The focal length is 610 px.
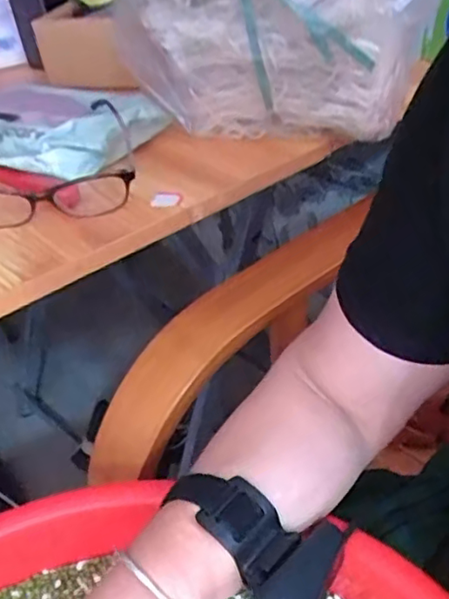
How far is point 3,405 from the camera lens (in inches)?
49.18

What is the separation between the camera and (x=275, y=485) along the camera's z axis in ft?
1.123

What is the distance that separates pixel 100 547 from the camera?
44.4 centimetres

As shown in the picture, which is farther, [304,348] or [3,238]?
[3,238]

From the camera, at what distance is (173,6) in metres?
0.556

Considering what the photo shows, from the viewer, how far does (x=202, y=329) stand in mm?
552

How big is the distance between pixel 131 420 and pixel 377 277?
0.961 ft

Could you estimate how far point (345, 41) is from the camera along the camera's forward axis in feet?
1.714

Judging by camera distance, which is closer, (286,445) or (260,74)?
(286,445)

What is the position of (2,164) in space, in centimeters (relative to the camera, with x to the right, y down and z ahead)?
(-18.1, -10.7, 54.5)

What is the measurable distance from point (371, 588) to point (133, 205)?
0.332 metres

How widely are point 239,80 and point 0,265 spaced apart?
0.272 m

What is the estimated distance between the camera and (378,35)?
1.714 feet

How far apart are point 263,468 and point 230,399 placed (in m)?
0.295

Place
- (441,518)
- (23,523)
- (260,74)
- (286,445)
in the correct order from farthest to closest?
1. (260,74)
2. (23,523)
3. (441,518)
4. (286,445)

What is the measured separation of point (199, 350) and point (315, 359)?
0.169 metres

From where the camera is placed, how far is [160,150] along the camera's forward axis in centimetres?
59.5

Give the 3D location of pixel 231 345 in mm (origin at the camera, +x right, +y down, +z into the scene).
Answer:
(7, 42, 535)

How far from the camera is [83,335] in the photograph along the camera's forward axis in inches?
53.81

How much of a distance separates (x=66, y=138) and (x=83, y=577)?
13.94 inches

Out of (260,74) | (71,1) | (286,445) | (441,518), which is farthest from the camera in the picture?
(71,1)

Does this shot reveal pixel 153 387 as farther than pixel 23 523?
Yes

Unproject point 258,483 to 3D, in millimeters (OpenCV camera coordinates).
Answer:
(19, 107, 342)
